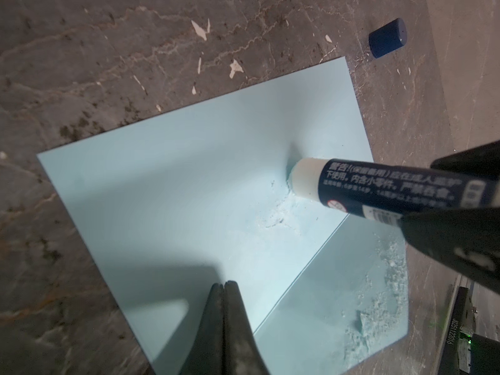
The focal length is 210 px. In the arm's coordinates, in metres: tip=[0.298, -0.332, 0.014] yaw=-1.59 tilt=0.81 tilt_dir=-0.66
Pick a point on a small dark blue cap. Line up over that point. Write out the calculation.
Small dark blue cap: pixel (388, 38)
Where the gripper would land: (217, 295)
Gap right in the image ≈ 0.182 m
Gap up in the image ≈ 0.195 m
Image right, in the arm's axes = (cos(yaw), sin(yaw)) = (cos(-1.59), sin(-1.59)) = (-0.019, -1.000)
Image up, in the arm's axes = (-sin(yaw), cos(yaw)) = (1.000, -0.019)
Move = gap right * image right + gap up * image up = 0.182 * (-0.019, -1.000) + 0.195 * (1.000, -0.019) = (0.192, -0.186) m
Goal = tip + move = (0.298, -0.332) + (0.192, -0.186) = (0.490, -0.518) m
Length of the move = sqrt(0.192^2 + (-0.186)^2) = 0.267 m
Lined up before moving (within 0.02 m)? 0.267 >= 0.02, so no
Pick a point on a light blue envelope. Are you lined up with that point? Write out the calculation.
Light blue envelope: pixel (186, 212)
Where the gripper would land: (217, 295)
Gap right in the image ≈ -0.018 m
Gap up in the image ≈ 0.036 m
Image right, in the arm's axes = (cos(yaw), sin(yaw)) = (cos(-1.59), sin(-1.59)) = (-0.019, -1.000)
Image up, in the arm's axes = (-sin(yaw), cos(yaw)) = (1.000, -0.019)
Move = gap right * image right + gap up * image up = -0.018 * (-0.019, -1.000) + 0.036 * (1.000, -0.019) = (0.036, 0.017) m
Goal = tip + move = (0.298, -0.332) + (0.036, 0.017) = (0.334, -0.315) m
Length of the move = sqrt(0.036^2 + 0.017^2) = 0.040 m
Lined up (within 0.02 m)? 0.040 >= 0.02, so no
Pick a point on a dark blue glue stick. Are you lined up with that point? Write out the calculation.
Dark blue glue stick: pixel (377, 192)
Where the gripper would land: (217, 295)
Gap right in the image ≈ 0.048 m
Gap up in the image ≈ 0.044 m
Image right, in the arm's axes = (cos(yaw), sin(yaw)) = (cos(-1.59), sin(-1.59)) = (-0.019, -1.000)
Image up, in the arm's axes = (-sin(yaw), cos(yaw)) = (1.000, -0.019)
Move = gap right * image right + gap up * image up = 0.048 * (-0.019, -1.000) + 0.044 * (1.000, -0.019) = (0.043, -0.049) m
Goal = tip + move = (0.298, -0.332) + (0.043, -0.049) = (0.341, -0.381) m
Length of the move = sqrt(0.043^2 + (-0.049)^2) = 0.065 m
Lined up (within 0.02 m)? 0.065 >= 0.02, so no
